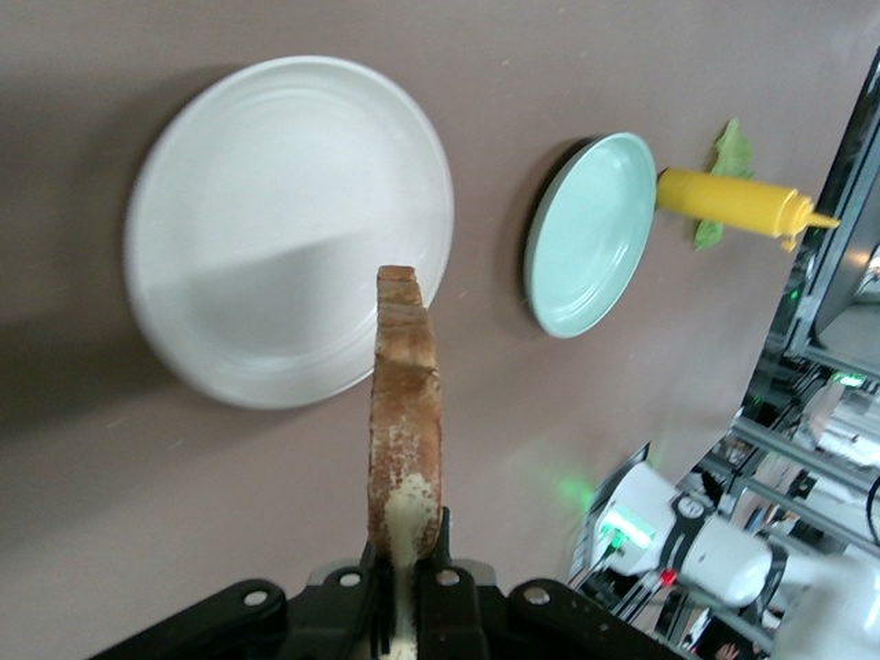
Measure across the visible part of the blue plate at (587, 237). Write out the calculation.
True size: about 20.0 cm
Opposite edges: (553, 334), (625, 133)
Size in the image = sqrt((625 - 553)^2 + (334 - 133)^2) = 214 px
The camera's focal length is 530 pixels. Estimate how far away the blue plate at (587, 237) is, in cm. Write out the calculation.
Depth = focal length * true size / size in the image = 530 * 20.0 / 214 = 49.5 cm
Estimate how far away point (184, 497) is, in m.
0.335
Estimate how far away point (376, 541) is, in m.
0.126
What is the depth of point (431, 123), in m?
0.358
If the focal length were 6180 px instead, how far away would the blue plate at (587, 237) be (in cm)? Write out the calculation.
Depth = focal length * true size / size in the image = 6180 * 20.0 / 214 = 577.6 cm
